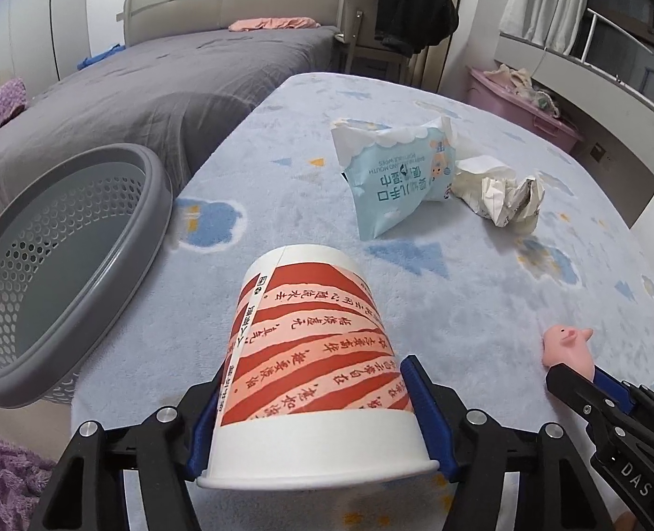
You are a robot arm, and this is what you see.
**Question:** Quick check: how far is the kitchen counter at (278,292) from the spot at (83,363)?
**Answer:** No kitchen counter in view, so I can't say.

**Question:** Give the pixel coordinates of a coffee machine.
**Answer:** I can't answer that: there isn't a coffee machine in the photo.

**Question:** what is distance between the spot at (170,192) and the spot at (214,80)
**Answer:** I get 25.6 cm.

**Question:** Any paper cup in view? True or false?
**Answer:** True

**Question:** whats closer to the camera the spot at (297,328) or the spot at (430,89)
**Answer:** The spot at (297,328), I think.

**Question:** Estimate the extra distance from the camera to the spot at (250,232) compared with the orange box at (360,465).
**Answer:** I can't spot any orange box.

